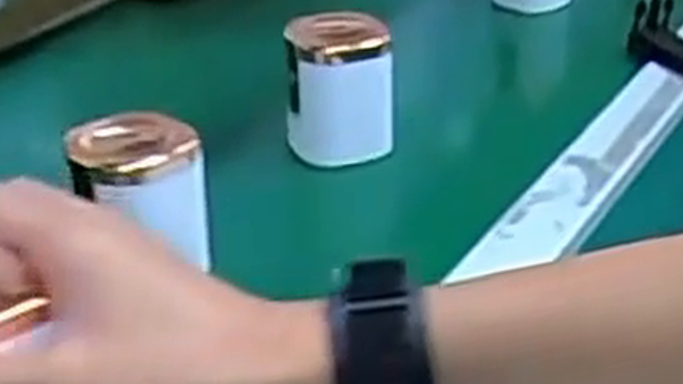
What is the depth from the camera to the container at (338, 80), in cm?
72.0
